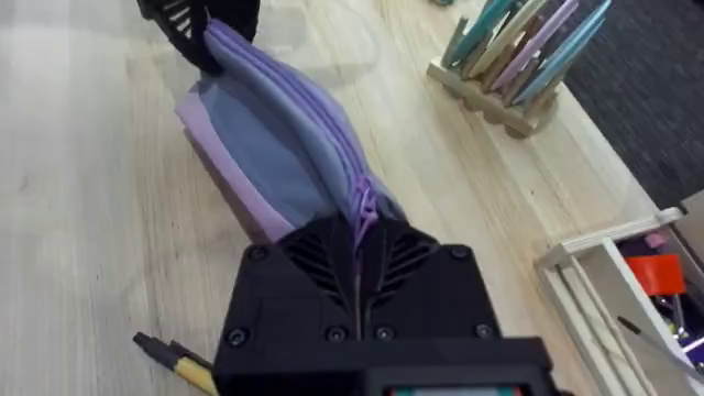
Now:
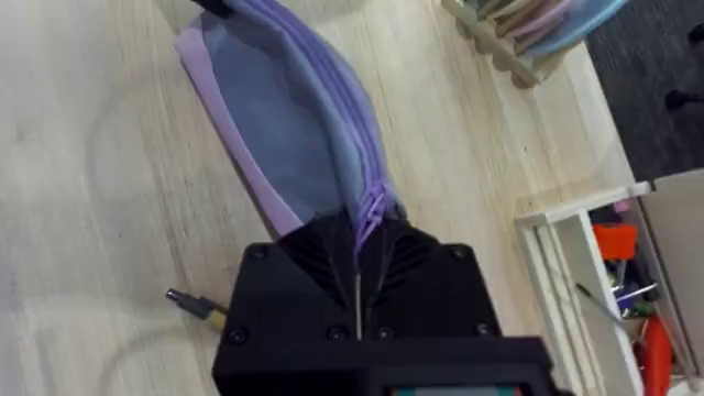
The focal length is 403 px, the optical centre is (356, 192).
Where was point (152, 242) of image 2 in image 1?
[129, 284]
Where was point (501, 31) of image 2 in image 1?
[485, 87]
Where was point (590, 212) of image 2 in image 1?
[617, 243]
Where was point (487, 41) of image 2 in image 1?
[475, 98]
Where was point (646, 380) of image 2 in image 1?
out of view
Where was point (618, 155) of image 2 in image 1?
[641, 197]
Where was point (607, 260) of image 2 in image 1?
[654, 297]
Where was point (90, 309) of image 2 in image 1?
[49, 356]
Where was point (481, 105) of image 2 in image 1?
[477, 153]
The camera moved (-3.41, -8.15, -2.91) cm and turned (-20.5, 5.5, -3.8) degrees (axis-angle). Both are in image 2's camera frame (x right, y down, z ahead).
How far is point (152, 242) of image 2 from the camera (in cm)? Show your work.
Match in image 1: (129, 284)
Lens distortion: small
With the camera's turn undone = (129, 284) rotated by (20.5, -5.5, 3.8) degrees = (76, 122)
Shift in y = 122 - 242 = -120 px
Pixels from centre = 122 - 192 = -70 px
Depth = (focal length · move down - pixels from centre · move ahead) / shift = (403 · (-8.15) - (-70) · (-2.91)) / (-120) = (-3284.45 - 203.7) / (-120) = -3488.15 / (-120) = 29.1 cm
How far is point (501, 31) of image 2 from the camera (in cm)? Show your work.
Match in image 1: (485, 87)
Lens distortion: small
With the camera's turn undone = (485, 87) rotated by (20.5, -5.5, 3.8) degrees = (474, -75)
Shift in y = -75 - 31 = -106 px
Pixels from centre = -75 - 192 = -267 px
Depth = (focal length · move down - pixels from centre · move ahead) / shift = (403 · (-8.15) - (-267) · (-2.91)) / (-106) = (-3284.45 - 776.97) / (-106) = -4061.42 / (-106) = 38.3 cm
